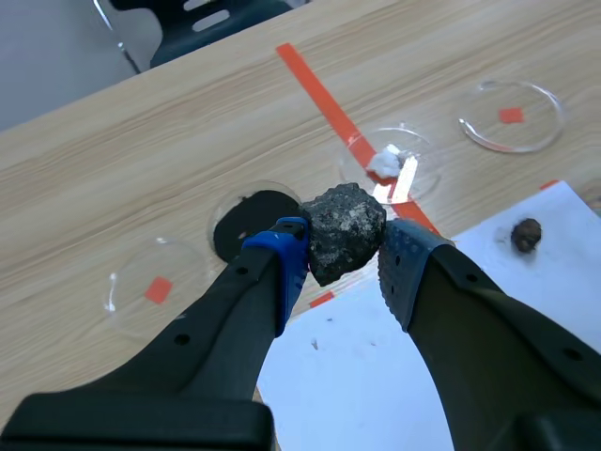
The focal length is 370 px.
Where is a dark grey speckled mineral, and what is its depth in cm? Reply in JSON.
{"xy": [345, 230], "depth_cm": 12.3}
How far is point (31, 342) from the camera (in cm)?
31.5
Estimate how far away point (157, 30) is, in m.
1.02
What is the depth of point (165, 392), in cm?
6.2
